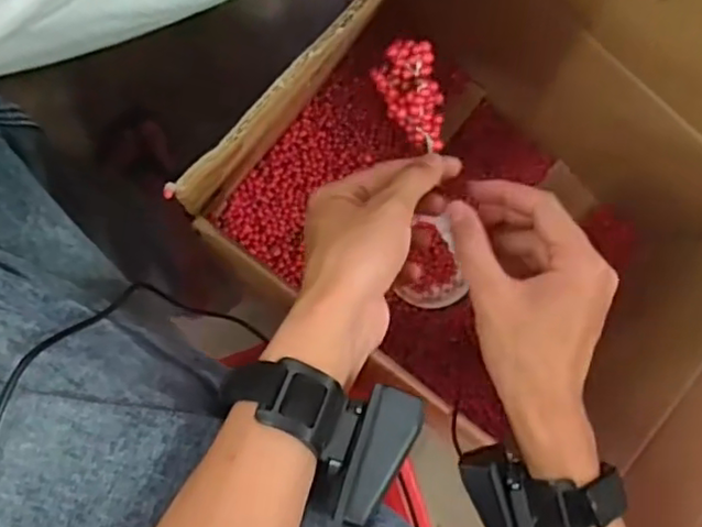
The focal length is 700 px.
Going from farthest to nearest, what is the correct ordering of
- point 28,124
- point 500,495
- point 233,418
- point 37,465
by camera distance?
point 28,124, point 500,495, point 233,418, point 37,465

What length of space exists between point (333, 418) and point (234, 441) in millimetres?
51

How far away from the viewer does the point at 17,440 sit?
0.995 feet

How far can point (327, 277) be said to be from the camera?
1.188 feet

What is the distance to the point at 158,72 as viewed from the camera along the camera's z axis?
852 millimetres

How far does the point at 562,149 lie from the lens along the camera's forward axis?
2.627 feet

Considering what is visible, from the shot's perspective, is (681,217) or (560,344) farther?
(681,217)

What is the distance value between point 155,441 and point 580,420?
234mm

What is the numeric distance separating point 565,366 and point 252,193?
42.7cm

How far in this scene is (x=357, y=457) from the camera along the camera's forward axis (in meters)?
0.345

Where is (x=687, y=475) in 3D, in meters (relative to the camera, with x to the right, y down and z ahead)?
(0.254, 0.160, 0.530)

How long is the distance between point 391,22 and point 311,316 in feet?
1.735

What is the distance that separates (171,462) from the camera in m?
0.339

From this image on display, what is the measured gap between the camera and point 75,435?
31.5cm

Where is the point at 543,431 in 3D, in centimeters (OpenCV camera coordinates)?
(10.6, 9.3, 38.9)

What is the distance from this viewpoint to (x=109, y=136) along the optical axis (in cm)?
86.0

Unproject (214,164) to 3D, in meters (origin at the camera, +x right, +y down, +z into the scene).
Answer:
(-0.076, -0.055, 0.390)

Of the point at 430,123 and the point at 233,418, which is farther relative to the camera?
the point at 430,123

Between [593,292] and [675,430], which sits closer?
[593,292]

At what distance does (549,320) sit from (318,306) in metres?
0.136

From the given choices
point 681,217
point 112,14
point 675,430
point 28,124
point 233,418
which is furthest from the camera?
point 681,217

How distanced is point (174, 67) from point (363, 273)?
0.584m

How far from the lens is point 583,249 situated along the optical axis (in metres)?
0.401
